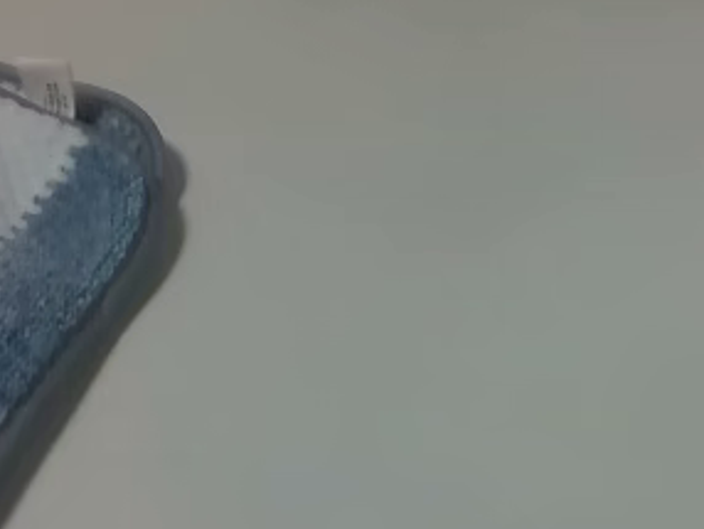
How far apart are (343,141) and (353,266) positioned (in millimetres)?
66

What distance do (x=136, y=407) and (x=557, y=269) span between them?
15.5 cm

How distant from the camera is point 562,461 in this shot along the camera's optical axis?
45.9cm

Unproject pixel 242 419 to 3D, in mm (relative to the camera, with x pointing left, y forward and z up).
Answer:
(34, 463, -48)

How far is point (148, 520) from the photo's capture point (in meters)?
0.433

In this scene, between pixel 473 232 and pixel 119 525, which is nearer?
pixel 119 525

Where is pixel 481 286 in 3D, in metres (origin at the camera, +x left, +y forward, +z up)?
(-0.044, 0.512, -0.007)

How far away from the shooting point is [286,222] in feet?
1.732

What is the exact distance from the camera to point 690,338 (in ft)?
1.643

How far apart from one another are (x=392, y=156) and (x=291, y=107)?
0.148 ft

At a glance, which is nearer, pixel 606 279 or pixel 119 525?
pixel 119 525

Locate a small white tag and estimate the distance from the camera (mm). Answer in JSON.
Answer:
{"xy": [48, 82], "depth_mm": 513}

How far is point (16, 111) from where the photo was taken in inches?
20.11

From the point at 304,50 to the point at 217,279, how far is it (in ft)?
0.430

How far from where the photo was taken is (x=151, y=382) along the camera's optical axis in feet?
1.546

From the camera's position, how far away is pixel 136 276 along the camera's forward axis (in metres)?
0.503

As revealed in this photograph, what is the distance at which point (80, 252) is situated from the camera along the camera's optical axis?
0.477 metres
